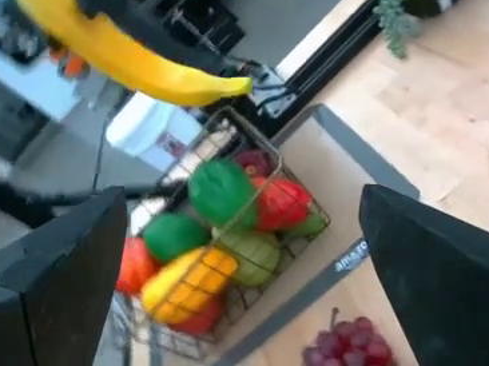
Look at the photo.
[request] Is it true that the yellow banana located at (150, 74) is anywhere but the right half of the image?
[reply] yes
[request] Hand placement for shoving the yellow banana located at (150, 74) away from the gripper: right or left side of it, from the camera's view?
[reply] right
